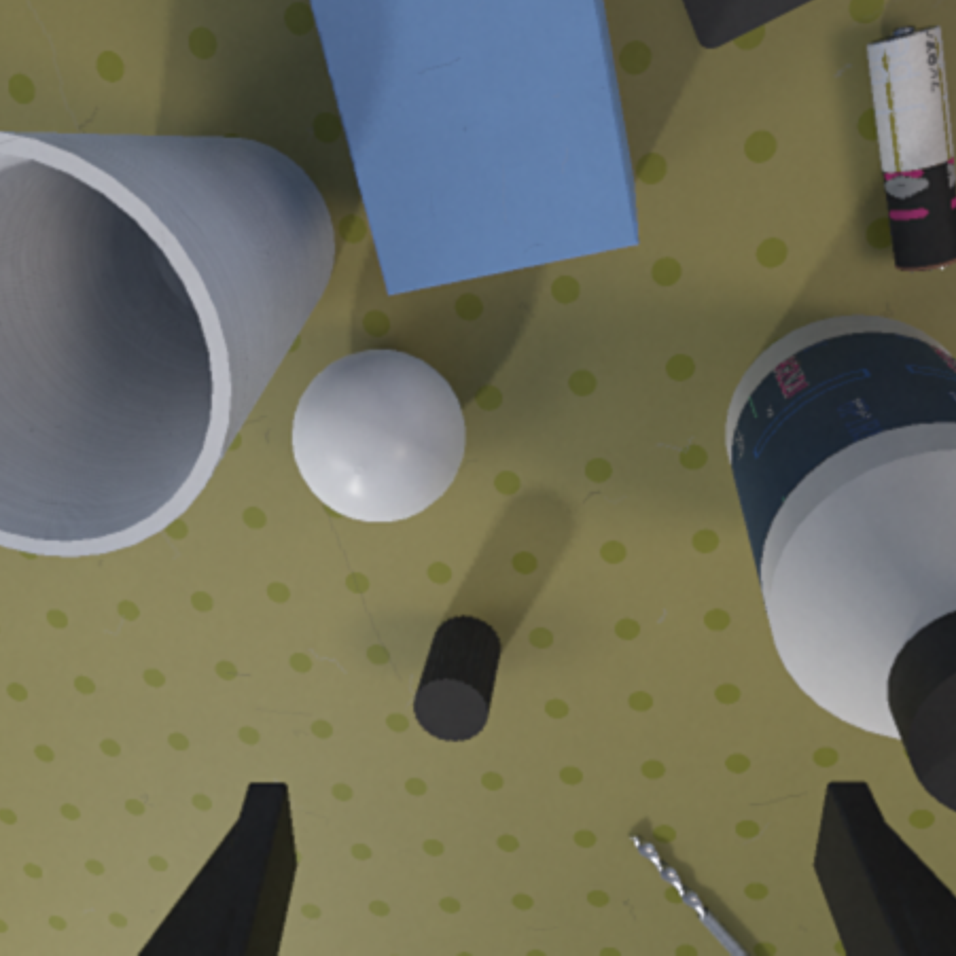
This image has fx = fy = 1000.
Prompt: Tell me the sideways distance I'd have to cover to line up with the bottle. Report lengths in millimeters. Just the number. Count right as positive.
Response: 59

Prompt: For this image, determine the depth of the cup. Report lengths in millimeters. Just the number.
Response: 224

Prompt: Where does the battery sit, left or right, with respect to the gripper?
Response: right

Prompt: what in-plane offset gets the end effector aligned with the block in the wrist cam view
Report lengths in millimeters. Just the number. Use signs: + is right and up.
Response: (-13, 95)

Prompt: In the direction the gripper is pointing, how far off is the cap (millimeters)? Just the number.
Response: 102

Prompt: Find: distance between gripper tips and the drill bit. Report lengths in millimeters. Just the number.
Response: 196

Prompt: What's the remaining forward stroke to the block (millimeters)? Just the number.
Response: 64

